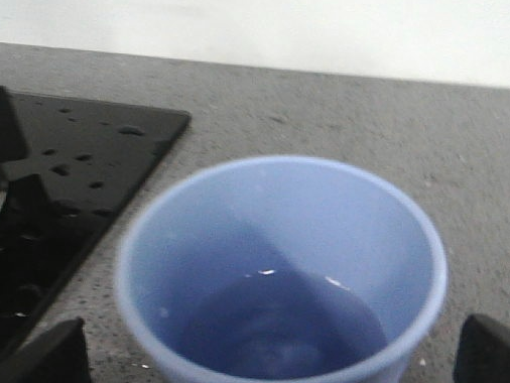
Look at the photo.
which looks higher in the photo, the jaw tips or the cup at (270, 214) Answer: In the photo, the cup at (270, 214) appears higher than the jaw tips.
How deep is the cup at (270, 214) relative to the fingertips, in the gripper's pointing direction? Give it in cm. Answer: About 6 cm, forward only.
